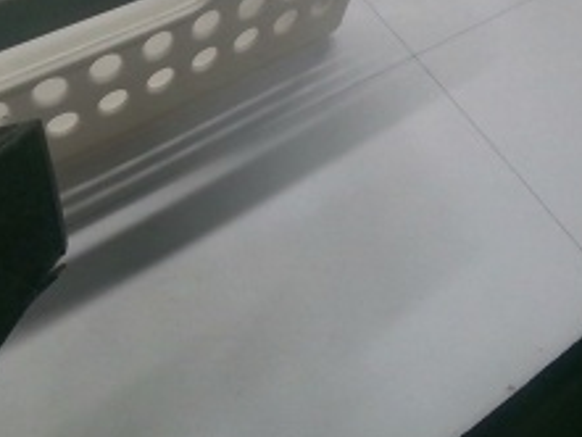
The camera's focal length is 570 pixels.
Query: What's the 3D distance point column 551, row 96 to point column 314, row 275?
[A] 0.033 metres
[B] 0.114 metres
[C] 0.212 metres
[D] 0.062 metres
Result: B
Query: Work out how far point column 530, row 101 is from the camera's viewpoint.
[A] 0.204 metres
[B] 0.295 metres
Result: A
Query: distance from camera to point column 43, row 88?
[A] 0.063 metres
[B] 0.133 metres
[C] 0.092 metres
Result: B
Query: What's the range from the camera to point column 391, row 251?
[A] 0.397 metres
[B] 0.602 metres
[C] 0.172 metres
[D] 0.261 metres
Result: C
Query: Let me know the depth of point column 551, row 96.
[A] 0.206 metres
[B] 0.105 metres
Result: A
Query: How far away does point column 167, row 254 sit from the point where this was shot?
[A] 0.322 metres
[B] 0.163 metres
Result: B
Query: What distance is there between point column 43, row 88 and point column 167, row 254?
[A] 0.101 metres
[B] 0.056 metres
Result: B
